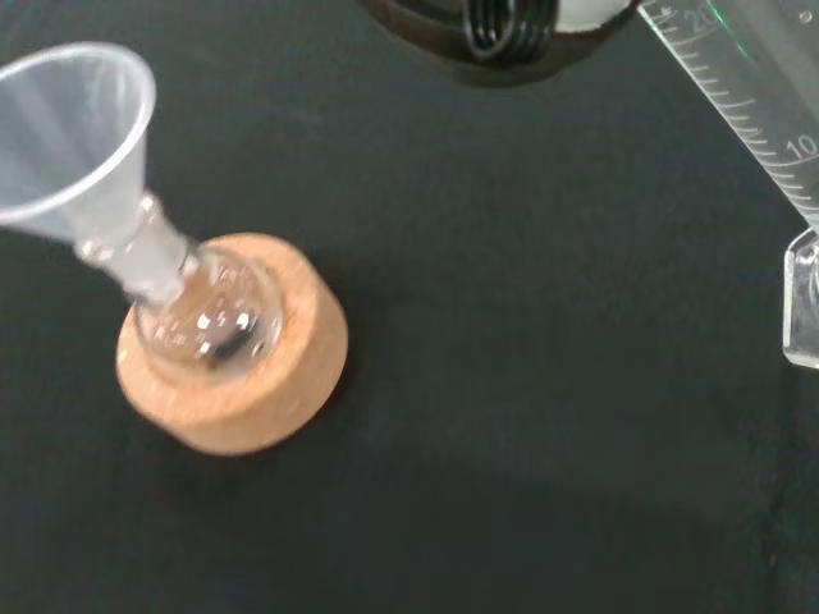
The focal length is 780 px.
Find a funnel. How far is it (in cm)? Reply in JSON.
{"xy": [74, 101], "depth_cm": 22.2}
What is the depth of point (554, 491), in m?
0.247
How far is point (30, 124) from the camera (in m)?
0.220
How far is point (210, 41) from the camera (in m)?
0.424
